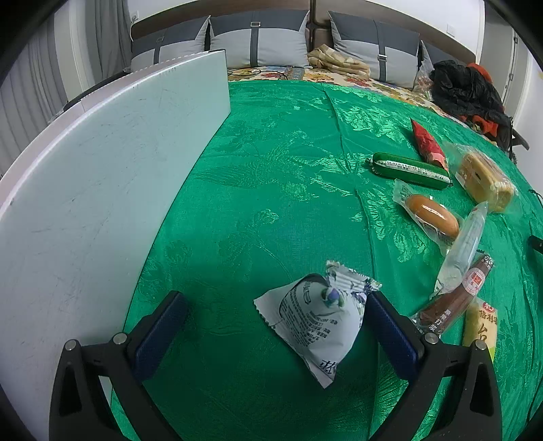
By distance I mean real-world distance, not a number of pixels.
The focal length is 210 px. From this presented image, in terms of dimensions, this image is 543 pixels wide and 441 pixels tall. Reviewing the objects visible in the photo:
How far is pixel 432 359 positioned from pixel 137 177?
0.176 metres

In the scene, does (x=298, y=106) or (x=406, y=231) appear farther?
(x=298, y=106)

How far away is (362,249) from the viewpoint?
0.439ft

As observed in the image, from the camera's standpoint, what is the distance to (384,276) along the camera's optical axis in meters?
0.121

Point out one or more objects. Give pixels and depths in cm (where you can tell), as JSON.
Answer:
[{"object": "clear tube packet", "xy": [461, 247]}, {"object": "green sausage", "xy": [411, 169], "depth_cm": 16.6}, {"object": "wrapped bun", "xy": [431, 213], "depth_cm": 13.5}, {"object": "white board", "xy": [101, 176], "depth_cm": 7.8}, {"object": "yellow packet", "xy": [481, 325]}, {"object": "red cone packet", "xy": [427, 142], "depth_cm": 20.0}]

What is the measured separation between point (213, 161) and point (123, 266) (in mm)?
132

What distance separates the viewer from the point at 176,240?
0.139 metres

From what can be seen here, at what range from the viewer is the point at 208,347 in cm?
9.8

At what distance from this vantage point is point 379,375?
85mm

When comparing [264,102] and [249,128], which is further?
[264,102]

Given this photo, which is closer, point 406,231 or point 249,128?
point 406,231

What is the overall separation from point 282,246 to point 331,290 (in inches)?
2.28

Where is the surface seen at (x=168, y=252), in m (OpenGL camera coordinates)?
(-0.074, -0.014, -0.133)

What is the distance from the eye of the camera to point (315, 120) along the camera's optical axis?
251 mm

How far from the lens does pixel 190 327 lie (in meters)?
0.104

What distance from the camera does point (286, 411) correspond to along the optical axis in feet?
0.255

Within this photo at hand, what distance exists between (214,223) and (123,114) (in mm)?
99

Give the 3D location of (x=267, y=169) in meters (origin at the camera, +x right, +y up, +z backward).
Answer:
(-0.006, 0.058, -0.183)
